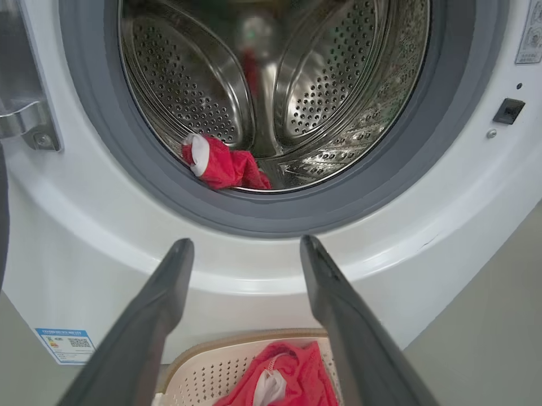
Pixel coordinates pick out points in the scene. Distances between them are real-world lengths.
Could you work out the distance between the point at x=530, y=24 and the point at x=266, y=270?

Approximately 0.321 metres.

Could you work out the distance between the point at x=46, y=310 and the point at x=65, y=151?

Approximately 0.199 metres.

Could you work out the distance between the point at x=515, y=25 and the point at x=261, y=74?

Approximately 0.380 metres.

I want to know how far the point at x=261, y=74 is from the camera.

The camera is 0.508 metres from the point at x=261, y=74.

Tell me how far into the scene the point at x=530, y=24 sits, measured from the camera.

Somewhere near 0.204 metres.

